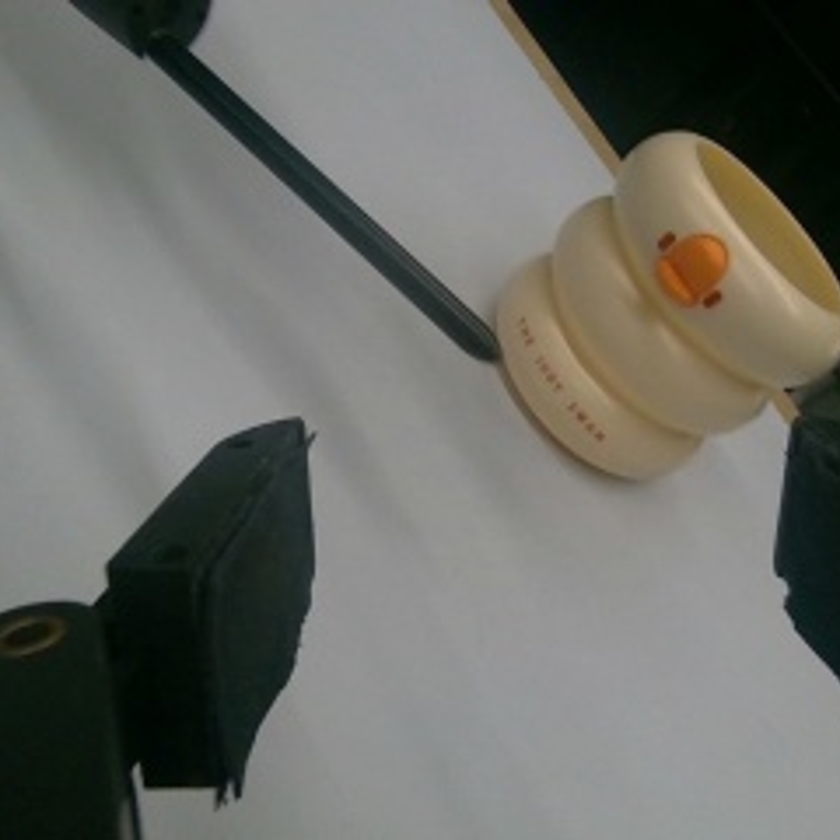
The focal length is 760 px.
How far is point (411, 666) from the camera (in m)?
0.193
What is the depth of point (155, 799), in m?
0.129
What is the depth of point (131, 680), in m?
0.065
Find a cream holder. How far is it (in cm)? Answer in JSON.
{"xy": [677, 316], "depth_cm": 24.1}
